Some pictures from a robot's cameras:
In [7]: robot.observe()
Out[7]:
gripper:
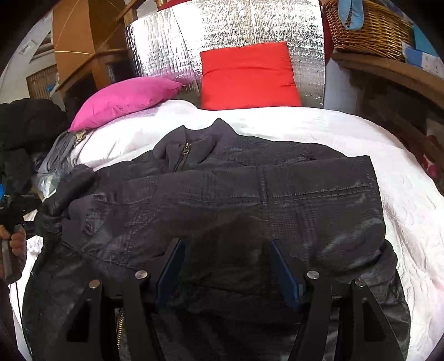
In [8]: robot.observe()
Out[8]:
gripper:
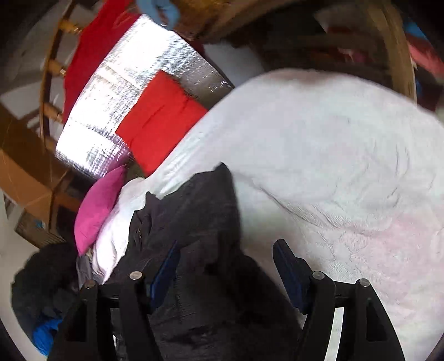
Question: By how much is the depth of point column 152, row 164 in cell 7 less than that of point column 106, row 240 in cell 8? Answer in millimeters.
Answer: 335

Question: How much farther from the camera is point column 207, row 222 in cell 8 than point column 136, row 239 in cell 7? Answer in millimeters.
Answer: 74

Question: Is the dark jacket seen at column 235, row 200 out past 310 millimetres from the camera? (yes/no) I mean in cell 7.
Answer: No.

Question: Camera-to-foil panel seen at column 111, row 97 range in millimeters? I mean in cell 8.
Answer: 633

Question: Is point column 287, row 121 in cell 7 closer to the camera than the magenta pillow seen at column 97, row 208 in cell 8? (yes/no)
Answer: Yes.

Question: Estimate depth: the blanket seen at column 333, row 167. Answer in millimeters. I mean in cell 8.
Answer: 161

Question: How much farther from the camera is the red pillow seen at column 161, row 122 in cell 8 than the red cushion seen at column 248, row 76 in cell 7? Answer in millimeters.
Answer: 114

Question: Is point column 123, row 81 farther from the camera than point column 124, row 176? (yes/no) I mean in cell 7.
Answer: Yes.

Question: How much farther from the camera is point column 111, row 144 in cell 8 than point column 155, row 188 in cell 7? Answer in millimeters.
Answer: 592

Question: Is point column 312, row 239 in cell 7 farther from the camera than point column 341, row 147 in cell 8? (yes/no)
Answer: No.

